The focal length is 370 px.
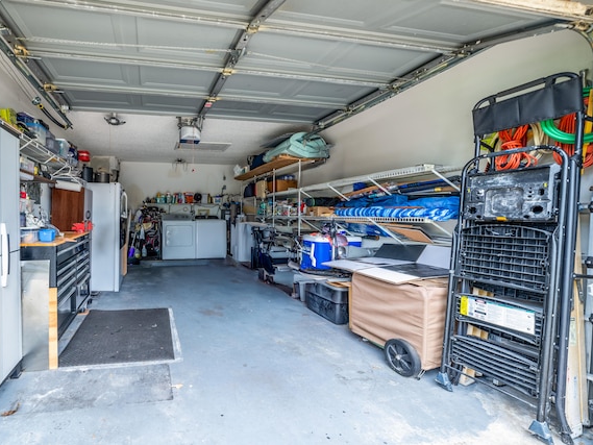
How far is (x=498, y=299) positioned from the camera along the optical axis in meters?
2.27

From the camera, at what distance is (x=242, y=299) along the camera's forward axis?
4919 millimetres

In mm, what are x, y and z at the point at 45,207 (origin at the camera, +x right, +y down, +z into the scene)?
(-2958, -172, 4370)

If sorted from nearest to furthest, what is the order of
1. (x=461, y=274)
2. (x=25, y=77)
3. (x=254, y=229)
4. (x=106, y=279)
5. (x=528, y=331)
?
(x=528, y=331)
(x=461, y=274)
(x=25, y=77)
(x=106, y=279)
(x=254, y=229)

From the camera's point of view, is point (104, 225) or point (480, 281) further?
point (104, 225)

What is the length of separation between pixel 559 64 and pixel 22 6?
3.41 meters

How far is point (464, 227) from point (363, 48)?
156 cm

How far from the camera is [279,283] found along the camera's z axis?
5.96 meters

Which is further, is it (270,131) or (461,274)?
(270,131)

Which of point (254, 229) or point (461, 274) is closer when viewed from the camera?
point (461, 274)

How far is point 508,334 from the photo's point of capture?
2.26m

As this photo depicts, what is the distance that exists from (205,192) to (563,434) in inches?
342

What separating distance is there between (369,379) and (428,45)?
8.10ft

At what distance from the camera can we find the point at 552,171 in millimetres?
2017

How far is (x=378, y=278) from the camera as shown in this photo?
2905 millimetres

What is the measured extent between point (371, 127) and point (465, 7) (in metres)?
2.23

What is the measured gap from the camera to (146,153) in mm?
7673

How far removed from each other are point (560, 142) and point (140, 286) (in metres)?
5.49

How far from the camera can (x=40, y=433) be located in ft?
6.38

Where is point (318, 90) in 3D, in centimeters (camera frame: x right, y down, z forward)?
(23, -138, 389)

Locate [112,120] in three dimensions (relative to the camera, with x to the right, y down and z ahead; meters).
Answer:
(-2.54, -1.40, 5.11)

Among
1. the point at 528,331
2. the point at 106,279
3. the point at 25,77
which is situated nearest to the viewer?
the point at 528,331

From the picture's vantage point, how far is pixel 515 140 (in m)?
2.52
